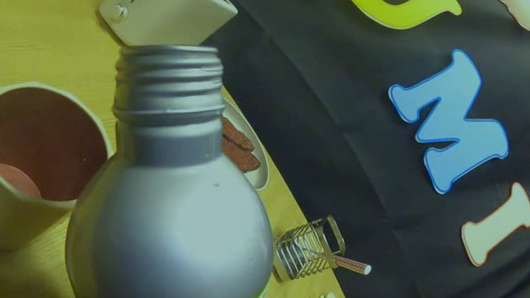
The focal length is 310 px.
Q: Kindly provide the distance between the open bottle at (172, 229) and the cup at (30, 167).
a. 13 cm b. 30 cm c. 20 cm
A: c. 20 cm
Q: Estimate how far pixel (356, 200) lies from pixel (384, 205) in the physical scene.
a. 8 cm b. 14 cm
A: a. 8 cm
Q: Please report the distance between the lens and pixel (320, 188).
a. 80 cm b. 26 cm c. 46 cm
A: a. 80 cm
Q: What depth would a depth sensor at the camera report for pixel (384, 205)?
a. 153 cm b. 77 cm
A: b. 77 cm
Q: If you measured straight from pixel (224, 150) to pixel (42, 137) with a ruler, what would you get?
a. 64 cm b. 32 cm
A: b. 32 cm
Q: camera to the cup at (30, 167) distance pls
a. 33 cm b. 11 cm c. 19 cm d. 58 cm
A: c. 19 cm
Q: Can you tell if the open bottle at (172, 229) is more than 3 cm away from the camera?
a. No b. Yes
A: b. Yes
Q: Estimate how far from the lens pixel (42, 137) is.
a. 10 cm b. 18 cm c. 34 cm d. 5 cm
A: b. 18 cm
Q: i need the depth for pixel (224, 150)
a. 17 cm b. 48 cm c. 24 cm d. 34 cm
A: b. 48 cm
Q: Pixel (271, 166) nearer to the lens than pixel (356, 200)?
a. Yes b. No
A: a. Yes
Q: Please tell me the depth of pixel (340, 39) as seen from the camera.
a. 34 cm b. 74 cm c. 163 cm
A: b. 74 cm
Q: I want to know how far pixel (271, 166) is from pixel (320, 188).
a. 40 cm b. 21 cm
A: b. 21 cm
